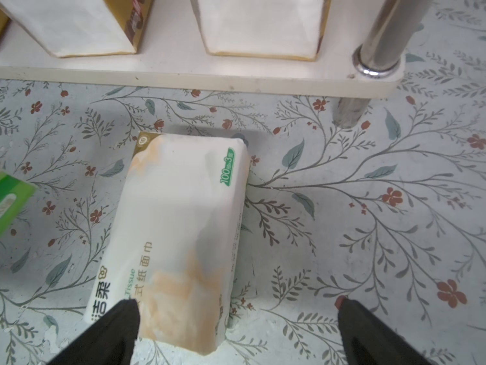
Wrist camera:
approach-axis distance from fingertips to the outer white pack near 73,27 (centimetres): 14.3
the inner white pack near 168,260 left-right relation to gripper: left
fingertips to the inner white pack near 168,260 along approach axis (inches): 1.7
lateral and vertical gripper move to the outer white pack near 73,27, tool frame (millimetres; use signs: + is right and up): -132, 119
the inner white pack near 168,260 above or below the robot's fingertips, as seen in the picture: above
